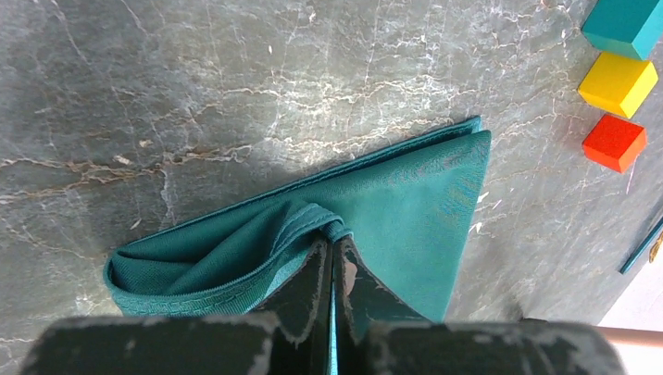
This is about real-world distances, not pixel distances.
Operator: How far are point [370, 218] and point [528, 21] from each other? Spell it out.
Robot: four inches
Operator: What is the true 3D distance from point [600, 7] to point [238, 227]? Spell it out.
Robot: eight inches
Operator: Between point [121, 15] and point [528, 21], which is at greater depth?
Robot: point [528, 21]
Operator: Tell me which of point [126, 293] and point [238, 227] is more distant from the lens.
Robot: point [238, 227]
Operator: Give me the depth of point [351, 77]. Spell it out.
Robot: five inches
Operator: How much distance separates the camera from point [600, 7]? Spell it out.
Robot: eight inches
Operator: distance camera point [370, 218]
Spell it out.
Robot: seven inches
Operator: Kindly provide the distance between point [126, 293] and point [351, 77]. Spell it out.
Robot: four inches
